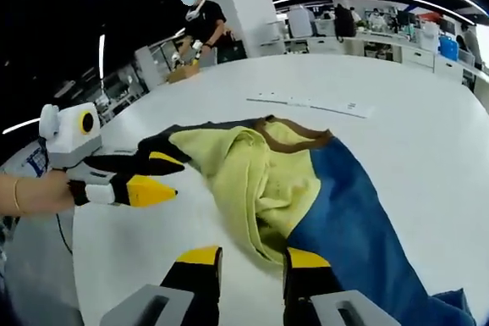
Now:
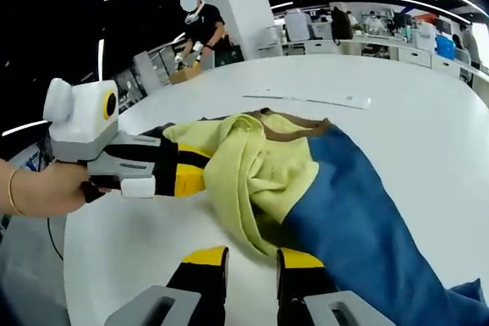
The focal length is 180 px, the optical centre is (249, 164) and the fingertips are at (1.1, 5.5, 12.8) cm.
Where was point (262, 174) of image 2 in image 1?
[268, 189]
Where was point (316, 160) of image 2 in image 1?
[318, 176]
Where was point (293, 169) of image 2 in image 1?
[298, 188]
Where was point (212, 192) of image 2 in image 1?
[221, 205]
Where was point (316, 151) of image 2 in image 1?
[318, 164]
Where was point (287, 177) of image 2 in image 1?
[291, 194]
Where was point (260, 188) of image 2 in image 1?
[267, 206]
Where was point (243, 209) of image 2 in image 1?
[251, 226]
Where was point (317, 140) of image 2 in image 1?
[319, 153]
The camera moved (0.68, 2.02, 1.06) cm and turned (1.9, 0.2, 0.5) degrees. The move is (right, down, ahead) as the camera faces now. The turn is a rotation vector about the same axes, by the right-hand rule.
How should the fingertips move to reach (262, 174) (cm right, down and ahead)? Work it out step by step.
Same point in image 1: (268, 189)
Lens distortion: small
Corrected for the turn = (268, 189) rotated by (-1.9, -0.2, -0.5) degrees = (268, 195)
Parallax in y = 195 - 174 = 21 px
Pixels from centre = 195 - 164 = 31 px
Depth = (focal length · move down - pixels from centre · move ahead) / parallax = (180 · 2.02 - 31 · 1.06) / 21 = (363.6 - 32.86) / 21 = 330.74 / 21 = 15.7 cm
Right of the camera = (x - centre x) · depth / focal length = (262 - 249) · 15.7 / 180 = 1.1 cm
Down from the camera = (y - centre y) · depth / focal length = (174 - 164) · 15.7 / 180 = 0.9 cm
From the fingertips = (right, down, depth) - fingertips = (1.1, 0.9, 15.7) - (1.1, 5.5, 12.8) = (0.0, -4.6, 2.9) cm
Between the fingers? no
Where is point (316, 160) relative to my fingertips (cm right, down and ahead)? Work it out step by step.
Same point in image 1: (318, 176)
Lens distortion: too large to triangulate
Depth by eye ≈ 17.9 cm
Right of the camera ≈ 7.1 cm
Down from the camera ≈ -0.4 cm
From the fingertips = (right, down, depth) - fingertips = (7.1, -0.4, 17.9) - (1.1, 5.5, 12.8) = (6.0, -5.9, 5.1) cm
Between the fingers? no
